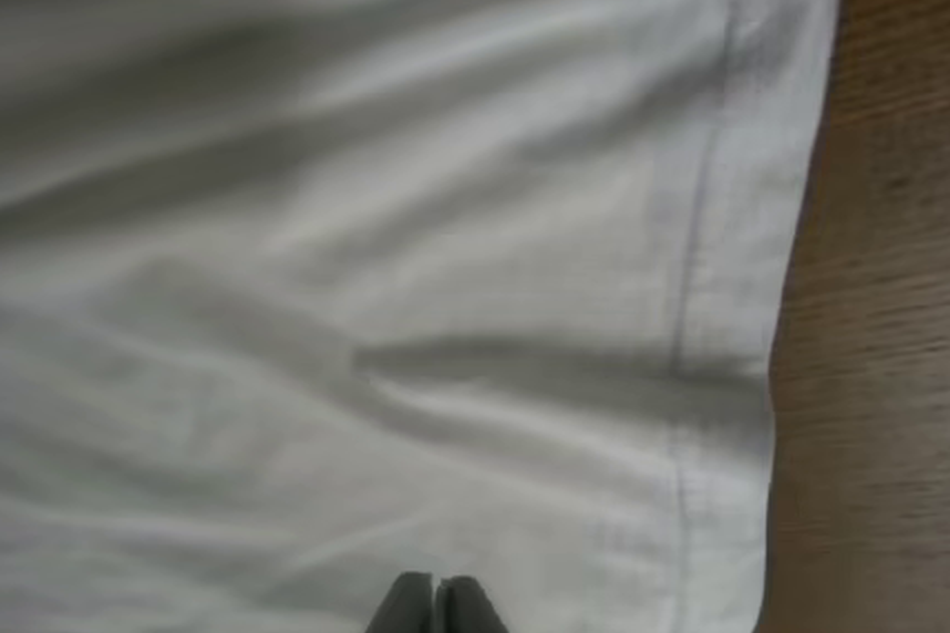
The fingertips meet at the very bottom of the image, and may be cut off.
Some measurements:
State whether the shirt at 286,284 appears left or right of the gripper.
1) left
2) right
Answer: 1)
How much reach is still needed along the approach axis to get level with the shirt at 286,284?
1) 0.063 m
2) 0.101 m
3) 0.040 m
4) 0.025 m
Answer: 2)
